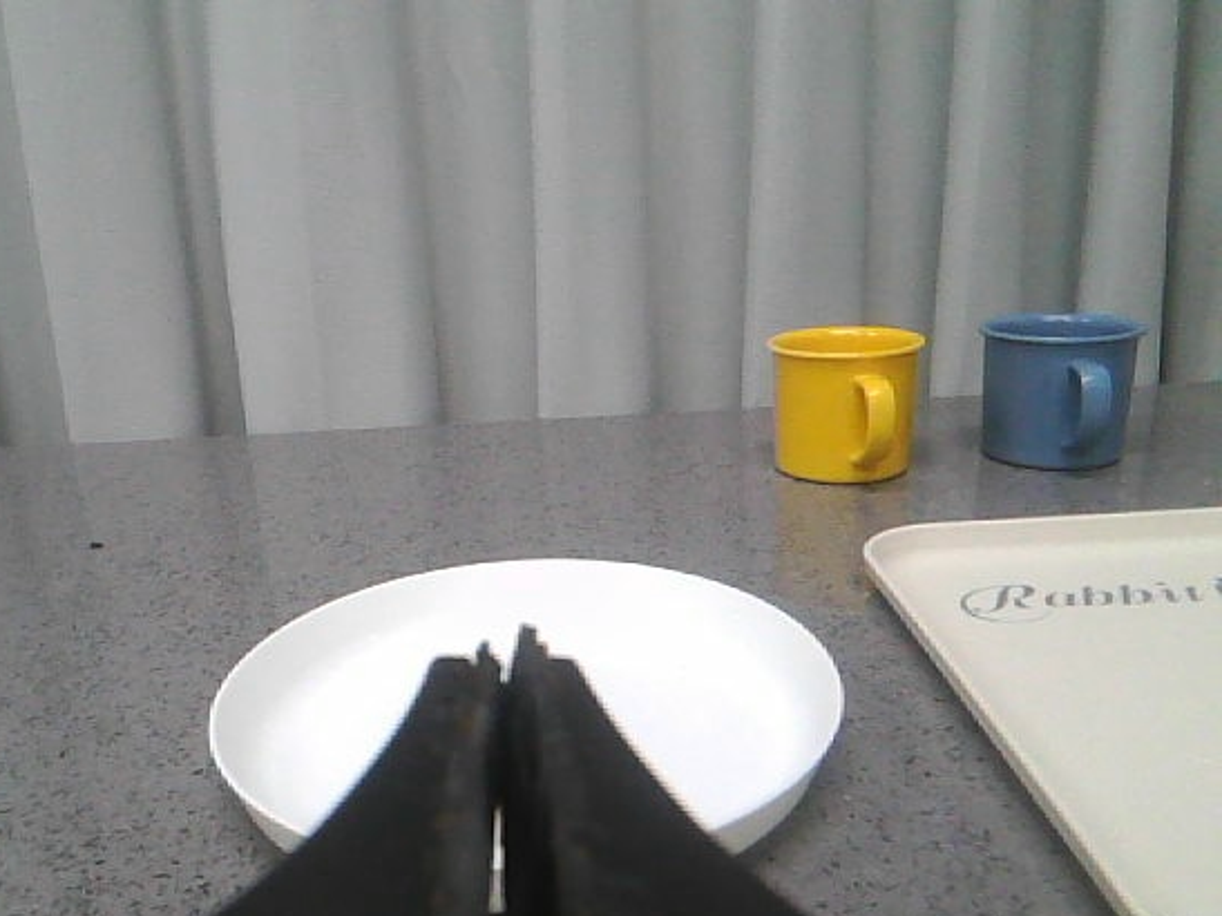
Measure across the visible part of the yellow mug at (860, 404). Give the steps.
True size ≈ 6.5 cm
Opposite edges: (776, 404), (912, 404)
Size in the image = 912 − 776 = 136 px
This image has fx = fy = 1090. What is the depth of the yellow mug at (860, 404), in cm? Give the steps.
Depth = focal length × true size ÷ size in the image = 1090 × 6.5 ÷ 136 = 52.1 cm
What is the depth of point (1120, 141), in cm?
65.3
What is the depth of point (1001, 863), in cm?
26.4
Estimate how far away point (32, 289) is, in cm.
71.9
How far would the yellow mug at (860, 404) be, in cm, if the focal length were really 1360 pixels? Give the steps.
Depth = focal length × true size ÷ size in the image = 1360 × 6.5 ÷ 136 = 65.0 cm
